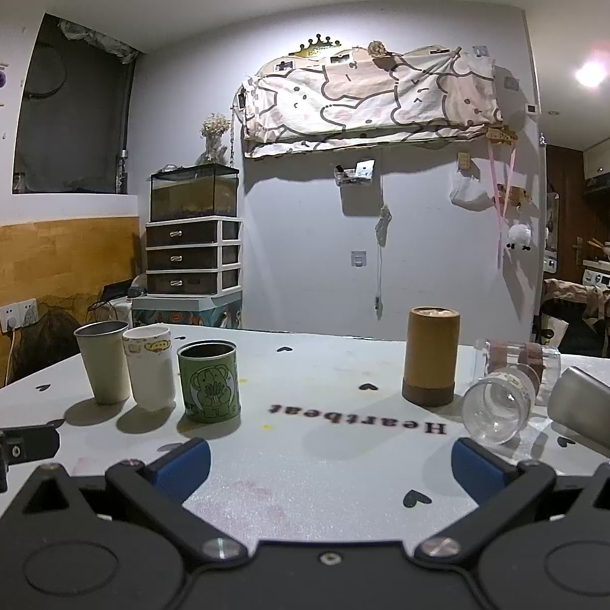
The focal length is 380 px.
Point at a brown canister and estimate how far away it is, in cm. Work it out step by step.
Location: (430, 357)
Edge pixels: (405, 355), (456, 359)
Span in the image = √((456 − 405)² + (359 − 355)²) = 51 px
Actual span ≈ 6.7 cm
Distance from the camera = focal length × actual span / span in the image = 380 × 6.7 / 51 = 49.9 cm
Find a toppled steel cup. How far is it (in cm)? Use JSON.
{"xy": [594, 414], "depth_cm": 35.3}
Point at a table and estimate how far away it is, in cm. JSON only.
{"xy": [326, 492], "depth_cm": 30.9}
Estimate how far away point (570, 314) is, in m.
1.230
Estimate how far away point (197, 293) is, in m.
1.266
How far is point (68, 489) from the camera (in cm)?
6.5
